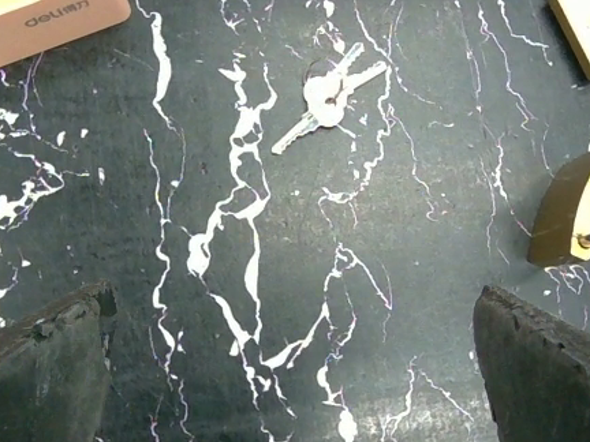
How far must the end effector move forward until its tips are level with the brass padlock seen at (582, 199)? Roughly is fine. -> 4 inches ahead.
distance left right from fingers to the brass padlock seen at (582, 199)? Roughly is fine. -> From here, 5 inches to the right.
